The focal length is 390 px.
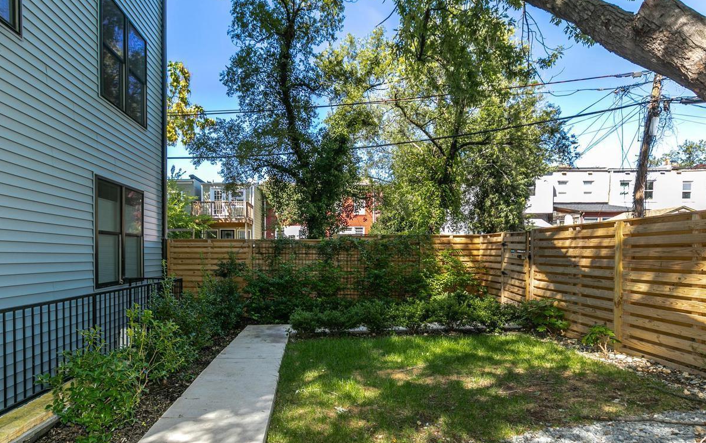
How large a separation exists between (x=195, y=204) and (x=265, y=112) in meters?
10.7

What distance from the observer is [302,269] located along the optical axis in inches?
317

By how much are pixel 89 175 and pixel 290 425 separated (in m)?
4.30

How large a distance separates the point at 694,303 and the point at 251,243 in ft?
23.6

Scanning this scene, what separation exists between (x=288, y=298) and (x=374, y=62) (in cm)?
605

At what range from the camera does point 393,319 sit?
21.2ft

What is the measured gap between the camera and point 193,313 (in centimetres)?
512

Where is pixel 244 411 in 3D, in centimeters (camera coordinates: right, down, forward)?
(-92, 161, 325)

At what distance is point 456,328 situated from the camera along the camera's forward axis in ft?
21.9

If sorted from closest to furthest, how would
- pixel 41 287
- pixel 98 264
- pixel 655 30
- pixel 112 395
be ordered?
pixel 655 30, pixel 112 395, pixel 41 287, pixel 98 264

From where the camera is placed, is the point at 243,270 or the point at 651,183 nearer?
the point at 243,270

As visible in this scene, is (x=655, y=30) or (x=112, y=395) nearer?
(x=655, y=30)

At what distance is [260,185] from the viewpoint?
536 inches

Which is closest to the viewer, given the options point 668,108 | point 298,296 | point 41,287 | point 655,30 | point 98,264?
point 655,30

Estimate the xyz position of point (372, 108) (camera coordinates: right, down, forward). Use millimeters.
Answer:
(738, -4359, 14891)

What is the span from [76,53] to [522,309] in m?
7.54

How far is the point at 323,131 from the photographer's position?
12361mm

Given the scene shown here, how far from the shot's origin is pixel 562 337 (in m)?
6.08

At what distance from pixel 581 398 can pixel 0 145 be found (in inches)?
232

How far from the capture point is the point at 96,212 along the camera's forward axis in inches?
207

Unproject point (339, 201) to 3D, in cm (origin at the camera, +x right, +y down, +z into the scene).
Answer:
(-47, -64, 1256)

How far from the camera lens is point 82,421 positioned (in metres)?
2.69

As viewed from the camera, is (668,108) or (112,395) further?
(668,108)
